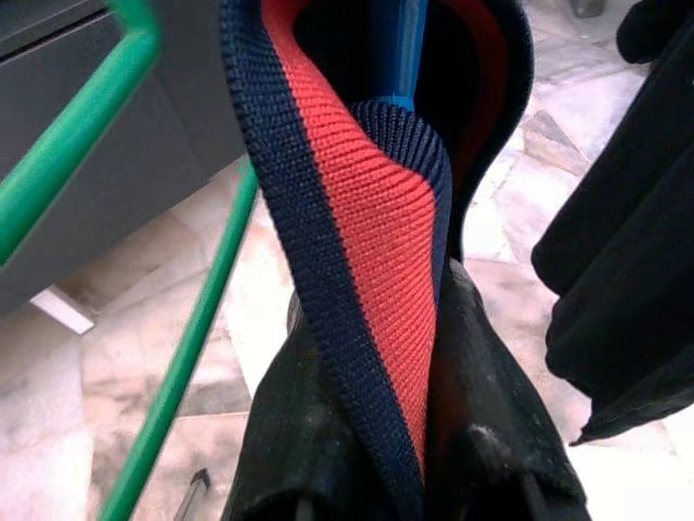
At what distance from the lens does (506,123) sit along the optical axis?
8.2 centimetres

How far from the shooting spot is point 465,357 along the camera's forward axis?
2.43 inches

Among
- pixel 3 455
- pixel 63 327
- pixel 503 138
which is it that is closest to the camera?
pixel 503 138

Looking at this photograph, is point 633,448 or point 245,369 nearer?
point 633,448

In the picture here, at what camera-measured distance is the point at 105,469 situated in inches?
31.40

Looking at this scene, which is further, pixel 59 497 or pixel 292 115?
pixel 59 497

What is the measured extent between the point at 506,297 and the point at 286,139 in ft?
2.878

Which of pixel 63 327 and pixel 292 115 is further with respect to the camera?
pixel 63 327

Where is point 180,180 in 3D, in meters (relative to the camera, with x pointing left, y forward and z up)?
(0.320, 0.821, 0.152)

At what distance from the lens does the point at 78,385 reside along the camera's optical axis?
0.901 metres

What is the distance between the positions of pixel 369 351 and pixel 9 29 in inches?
28.03

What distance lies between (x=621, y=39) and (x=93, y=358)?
3.478 ft

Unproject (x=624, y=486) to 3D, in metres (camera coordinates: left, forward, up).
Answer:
(-0.420, 0.672, -0.346)

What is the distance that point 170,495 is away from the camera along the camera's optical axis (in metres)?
0.752

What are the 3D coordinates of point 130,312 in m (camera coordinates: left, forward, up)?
(0.494, 0.981, -0.113)

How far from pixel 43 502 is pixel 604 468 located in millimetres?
958

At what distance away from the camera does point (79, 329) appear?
37.70 inches

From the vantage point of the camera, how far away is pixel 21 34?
541mm

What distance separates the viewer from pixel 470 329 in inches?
2.62

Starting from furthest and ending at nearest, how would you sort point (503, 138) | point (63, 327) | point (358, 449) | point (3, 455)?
1. point (63, 327)
2. point (3, 455)
3. point (503, 138)
4. point (358, 449)

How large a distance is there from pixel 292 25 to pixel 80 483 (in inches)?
38.36

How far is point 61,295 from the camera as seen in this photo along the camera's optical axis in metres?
0.886

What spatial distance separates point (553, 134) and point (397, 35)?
117.9 cm
